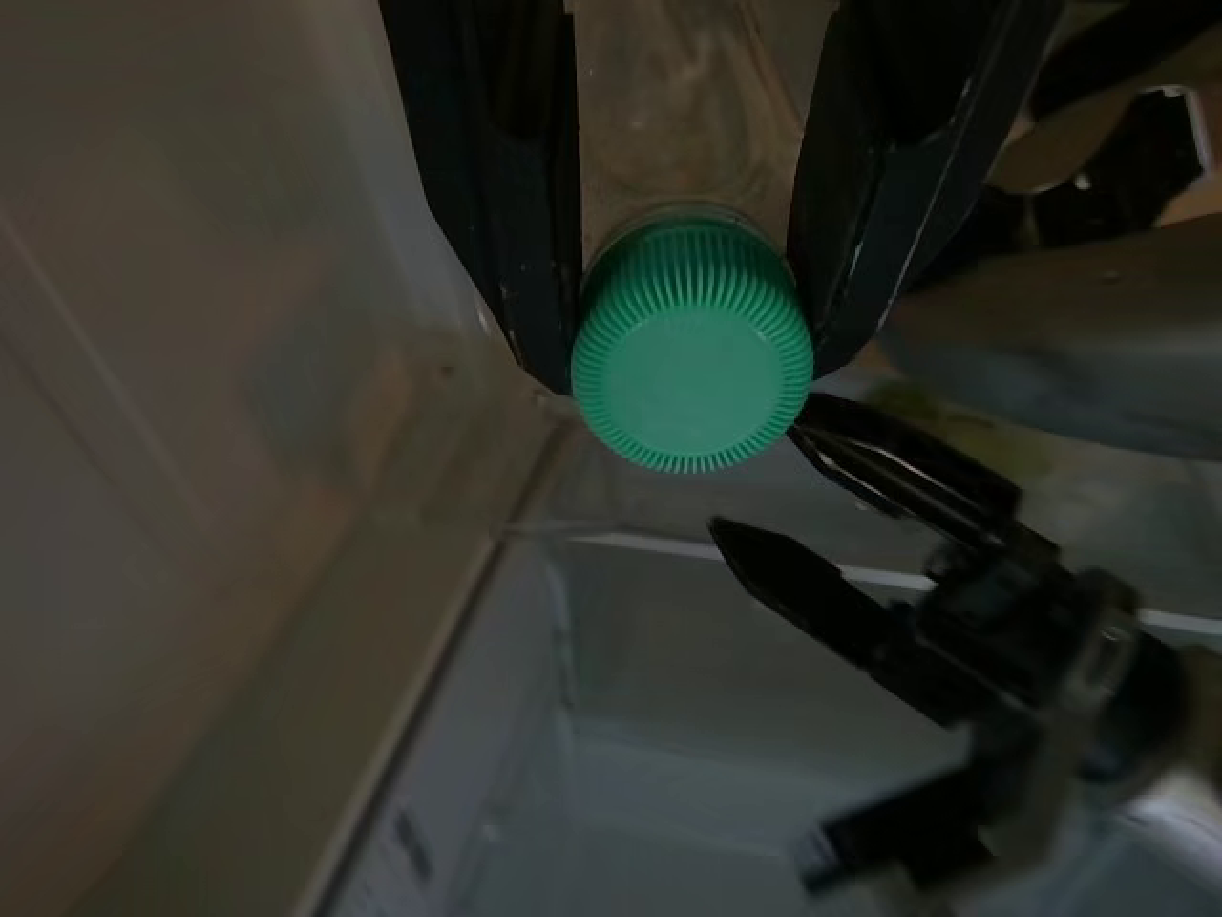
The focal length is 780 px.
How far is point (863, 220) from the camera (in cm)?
7.5
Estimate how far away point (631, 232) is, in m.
0.090
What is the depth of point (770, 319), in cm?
8.6
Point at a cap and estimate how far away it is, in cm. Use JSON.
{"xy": [692, 365], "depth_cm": 9.0}
